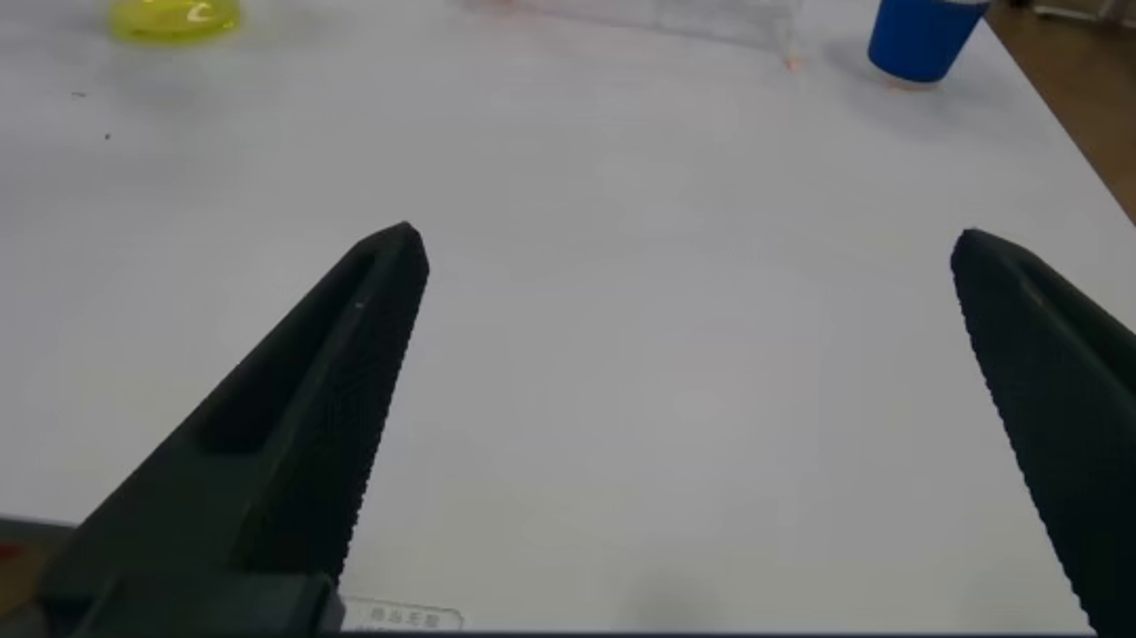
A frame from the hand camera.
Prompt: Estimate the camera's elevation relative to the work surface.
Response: 22.5 cm

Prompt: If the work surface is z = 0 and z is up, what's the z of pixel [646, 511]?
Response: 0.0 cm

